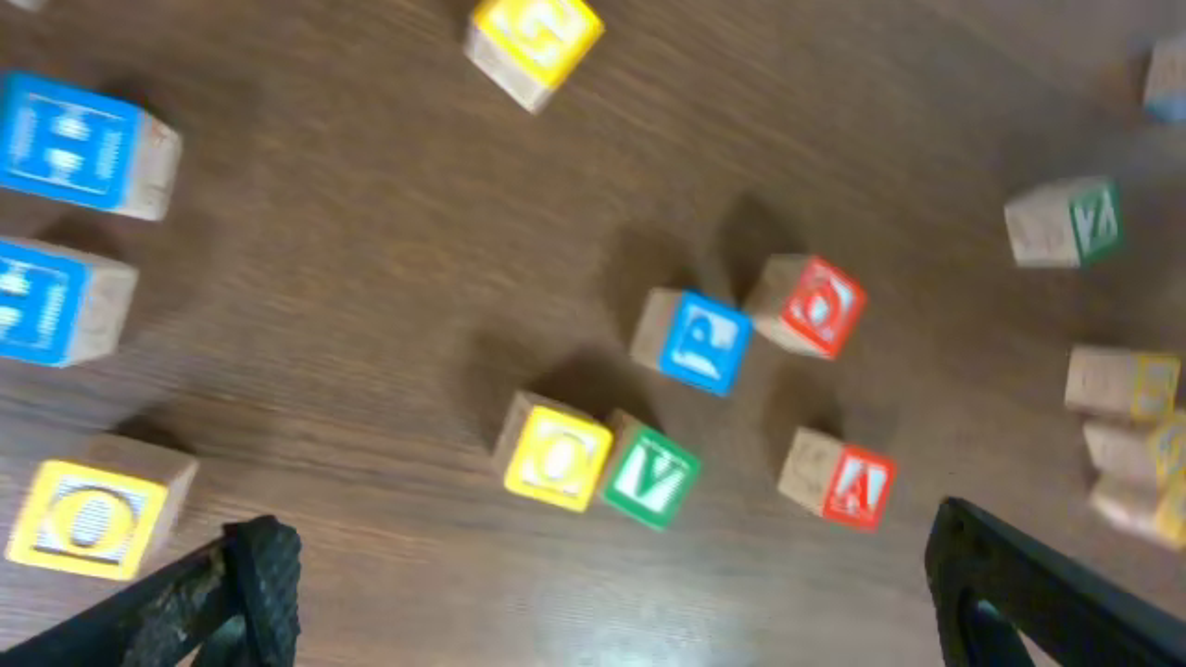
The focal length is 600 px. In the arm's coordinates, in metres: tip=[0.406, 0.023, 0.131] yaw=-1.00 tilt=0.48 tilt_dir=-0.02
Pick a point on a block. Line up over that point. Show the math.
Block: pixel (93, 154)
Where the gripper would land: (487, 400)
Error right in the picture ≈ -0.110 m
Error up in the picture ≈ 0.077 m
Picture right, in the arm's axes = (cos(yaw), sin(yaw)) = (cos(-1.00), sin(-1.00)) = (0.540, -0.841)
Picture up, in the arm's axes = (-sin(yaw), cos(yaw)) = (0.841, 0.540)
Move = error right × picture right + error up × picture up = -0.110 × (0.540, -0.841) + 0.077 × (0.841, 0.540) = (0.005, 0.134) m
Goal = tip + move = (0.406, 0.023) + (0.005, 0.134) = (0.411, 0.157) m
Distance to move = √(0.005² + 0.134²) = 0.134 m
Lined up before moving (within 0.02 m)? 0.134 ≥ 0.02, so no
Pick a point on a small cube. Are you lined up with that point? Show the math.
Small cube: pixel (1064, 225)
Where the gripper would land: (487, 400)
Error right in the picture ≈ 0.257 m
Error up in the picture ≈ 0.075 m
Picture right, in the arm's axes = (cos(yaw), sin(yaw)) = (cos(-1.00), sin(-1.00)) = (0.540, -0.841)
Picture up, in the arm's axes = (-sin(yaw), cos(yaw)) = (0.841, 0.540)
Move = error right × picture right + error up × picture up = 0.257 × (0.540, -0.841) + 0.075 × (0.841, 0.540) = (0.202, -0.176) m
Goal = tip + move = (0.406, 0.023) + (0.202, -0.176) = (0.608, -0.153) m
Distance to move = √(0.202² + (-0.176)²) = 0.268 m
Lined up (within 0.02 m)? 0.268 ≥ 0.02, so no
